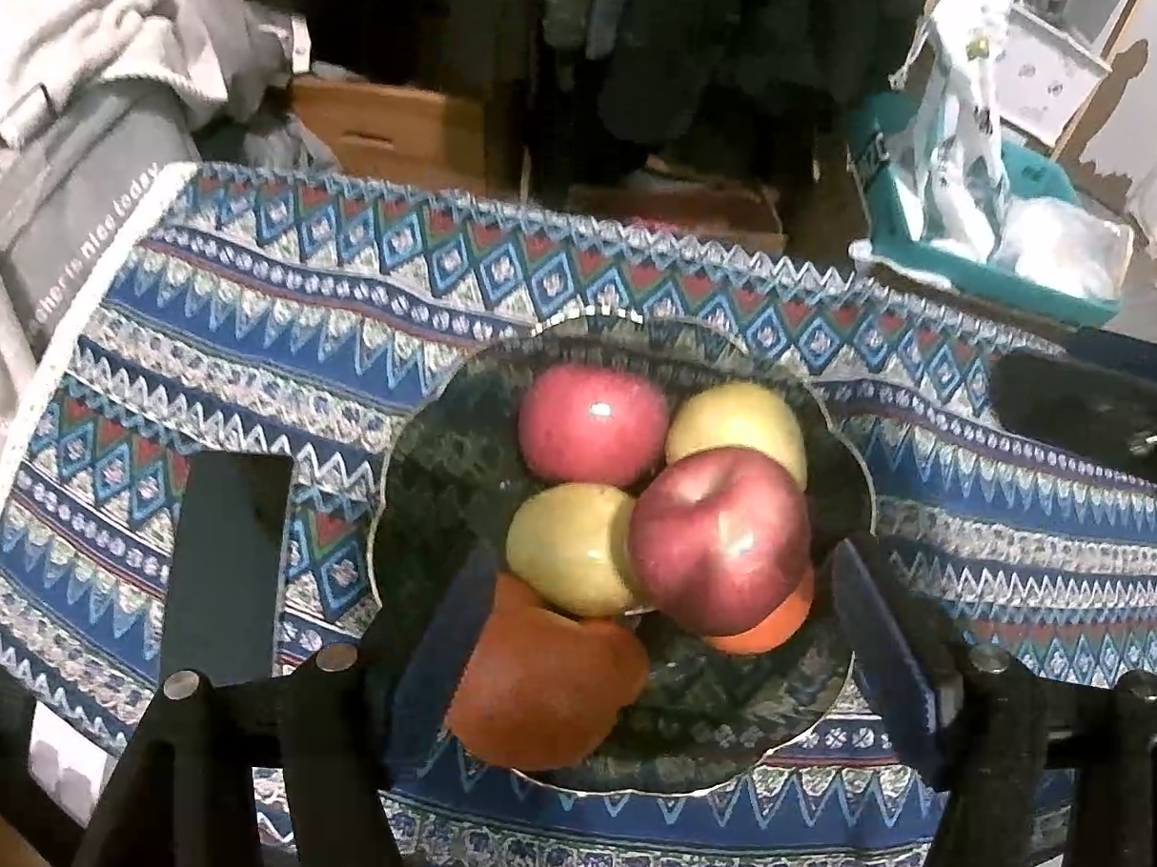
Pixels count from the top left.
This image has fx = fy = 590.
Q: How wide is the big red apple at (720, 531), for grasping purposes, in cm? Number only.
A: 6.8
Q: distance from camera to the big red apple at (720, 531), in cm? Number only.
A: 19.5
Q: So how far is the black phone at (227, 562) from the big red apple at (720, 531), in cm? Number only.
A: 25.4
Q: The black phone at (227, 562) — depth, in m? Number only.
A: 0.235
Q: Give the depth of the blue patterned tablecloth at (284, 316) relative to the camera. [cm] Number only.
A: 31.1
